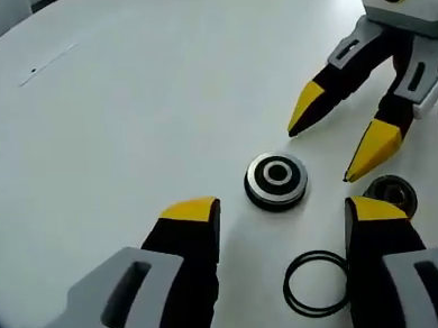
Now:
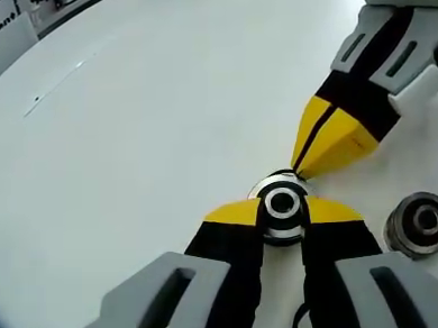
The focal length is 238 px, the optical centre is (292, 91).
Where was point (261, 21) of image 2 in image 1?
[258, 22]
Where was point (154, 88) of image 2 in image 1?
[158, 70]
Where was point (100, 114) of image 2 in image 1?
[103, 89]
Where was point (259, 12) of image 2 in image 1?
[257, 13]
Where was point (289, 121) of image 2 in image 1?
[281, 110]
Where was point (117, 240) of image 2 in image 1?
[119, 204]
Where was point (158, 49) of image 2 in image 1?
[161, 36]
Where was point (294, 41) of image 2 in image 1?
[288, 42]
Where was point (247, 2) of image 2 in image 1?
[245, 2]
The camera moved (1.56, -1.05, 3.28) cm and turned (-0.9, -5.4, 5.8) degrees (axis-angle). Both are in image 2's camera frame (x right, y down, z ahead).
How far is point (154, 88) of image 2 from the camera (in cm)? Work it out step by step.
Same point in image 1: (158, 70)
Lens distortion: too large to triangulate
Depth ≈ 23.6 cm
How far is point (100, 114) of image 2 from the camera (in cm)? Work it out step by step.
Same point in image 1: (103, 89)
Lens distortion: too large to triangulate
Depth ≈ 20.3 cm
